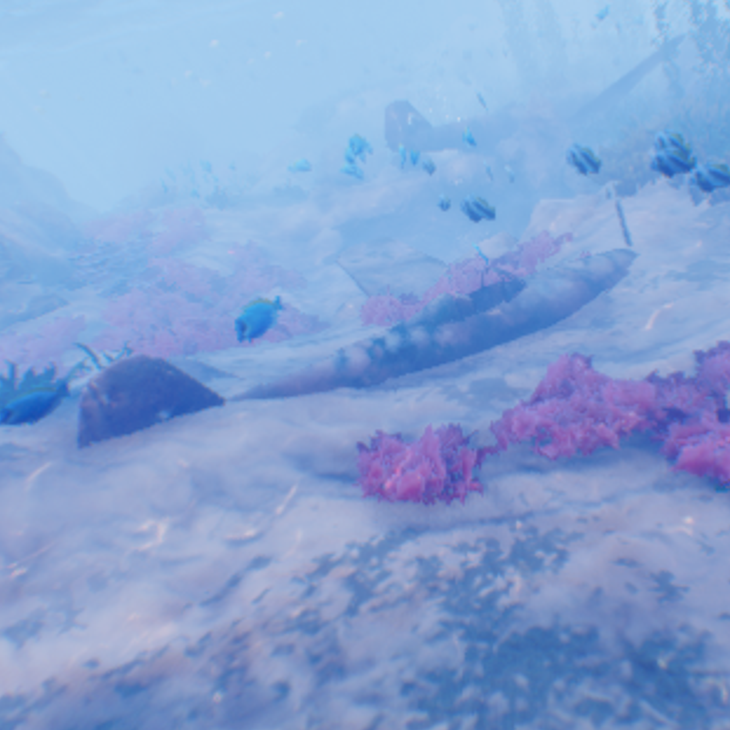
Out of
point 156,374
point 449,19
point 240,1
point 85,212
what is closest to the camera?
point 156,374

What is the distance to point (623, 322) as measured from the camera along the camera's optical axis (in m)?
12.4

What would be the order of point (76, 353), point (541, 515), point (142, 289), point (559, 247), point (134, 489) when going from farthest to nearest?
point (142, 289) > point (76, 353) > point (559, 247) > point (134, 489) > point (541, 515)

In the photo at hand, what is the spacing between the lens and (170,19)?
63.9 m

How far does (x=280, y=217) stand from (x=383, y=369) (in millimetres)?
18368

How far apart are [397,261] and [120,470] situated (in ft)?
33.0

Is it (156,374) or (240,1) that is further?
(240,1)

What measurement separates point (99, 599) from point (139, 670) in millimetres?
1065

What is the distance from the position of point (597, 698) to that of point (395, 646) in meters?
1.73

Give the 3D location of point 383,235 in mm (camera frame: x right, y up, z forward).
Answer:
(843, 4991, 28210)

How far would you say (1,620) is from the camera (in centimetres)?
805

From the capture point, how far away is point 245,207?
30471 millimetres

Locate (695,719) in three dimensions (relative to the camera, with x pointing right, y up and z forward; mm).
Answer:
(2507, -2626, 5654)

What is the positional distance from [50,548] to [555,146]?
22.0m

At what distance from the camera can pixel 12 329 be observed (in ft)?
60.7

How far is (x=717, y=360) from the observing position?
9481mm

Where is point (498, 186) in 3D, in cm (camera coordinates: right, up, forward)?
(495, 656, 2638)

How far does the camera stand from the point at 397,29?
65.9 metres

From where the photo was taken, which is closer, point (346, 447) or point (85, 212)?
point (346, 447)

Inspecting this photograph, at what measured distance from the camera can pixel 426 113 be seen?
41881mm

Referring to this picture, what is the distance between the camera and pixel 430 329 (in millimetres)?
12272

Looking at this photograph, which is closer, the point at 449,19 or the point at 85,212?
the point at 85,212

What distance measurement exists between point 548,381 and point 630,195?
351 inches
